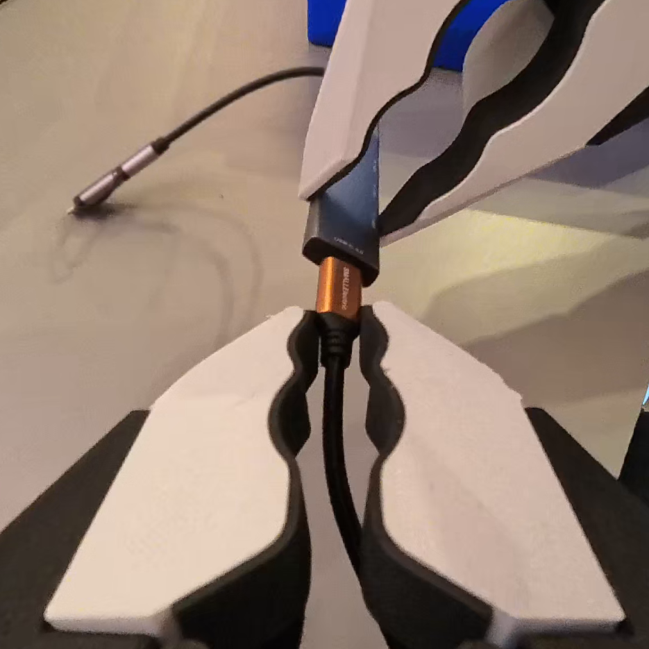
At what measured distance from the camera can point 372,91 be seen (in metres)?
0.134

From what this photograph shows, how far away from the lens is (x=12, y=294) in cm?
27.5

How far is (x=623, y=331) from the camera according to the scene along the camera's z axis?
0.301 m

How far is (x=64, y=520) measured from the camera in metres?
0.074

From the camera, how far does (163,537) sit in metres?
0.071

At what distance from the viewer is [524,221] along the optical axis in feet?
1.084

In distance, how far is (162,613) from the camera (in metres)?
0.062
